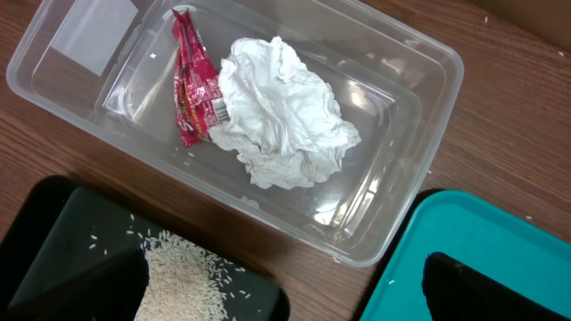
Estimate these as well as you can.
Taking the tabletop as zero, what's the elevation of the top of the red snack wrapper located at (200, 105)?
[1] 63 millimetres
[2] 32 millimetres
2
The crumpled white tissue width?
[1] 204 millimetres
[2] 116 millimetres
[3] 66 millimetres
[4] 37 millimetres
2
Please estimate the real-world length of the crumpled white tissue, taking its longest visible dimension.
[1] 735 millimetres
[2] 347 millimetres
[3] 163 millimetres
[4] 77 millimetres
3
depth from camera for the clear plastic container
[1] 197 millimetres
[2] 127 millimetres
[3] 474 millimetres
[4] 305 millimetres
4
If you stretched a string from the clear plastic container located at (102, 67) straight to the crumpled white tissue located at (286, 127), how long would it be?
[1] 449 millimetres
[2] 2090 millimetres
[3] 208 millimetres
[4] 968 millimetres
3
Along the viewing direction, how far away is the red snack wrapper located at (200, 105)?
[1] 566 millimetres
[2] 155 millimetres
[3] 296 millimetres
3
